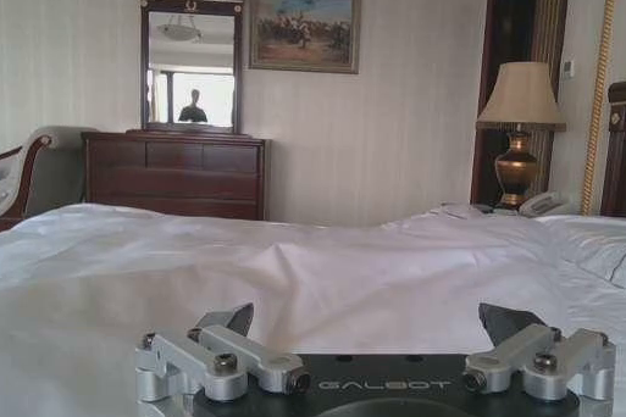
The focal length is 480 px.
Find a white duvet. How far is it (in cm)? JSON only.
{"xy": [61, 292], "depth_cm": 27.3}
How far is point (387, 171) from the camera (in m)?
3.703
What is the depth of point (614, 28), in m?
2.036
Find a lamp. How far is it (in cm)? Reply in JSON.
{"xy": [522, 101], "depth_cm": 227.5}
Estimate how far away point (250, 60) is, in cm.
350.6
